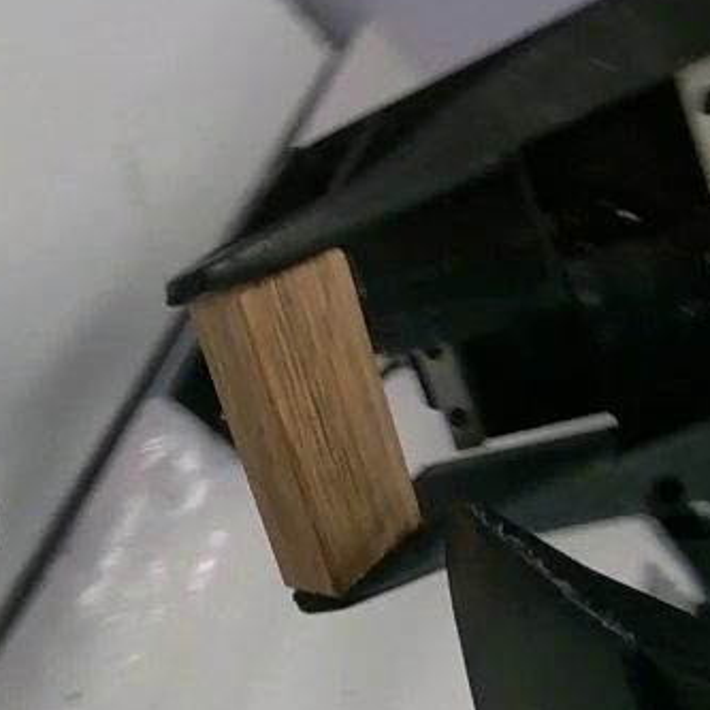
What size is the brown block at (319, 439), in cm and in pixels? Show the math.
True size ≈ 6.0 cm
Edge pixels: (266, 279), (364, 573)
Apparent size = √((364 − 266)² + (573 − 279)²) = 310 px
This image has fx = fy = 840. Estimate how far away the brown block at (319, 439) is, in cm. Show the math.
Distance from the camera = focal length × true size ÷ apparent size = 840 × 6.0 ÷ 310 = 16.3 cm
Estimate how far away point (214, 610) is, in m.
0.492
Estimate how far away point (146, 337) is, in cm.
50.6
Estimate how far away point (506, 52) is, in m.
0.168
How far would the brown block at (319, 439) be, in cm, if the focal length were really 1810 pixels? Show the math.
Distance from the camera = focal length × true size ÷ apparent size = 1810 × 6.0 ÷ 310 = 35.0 cm
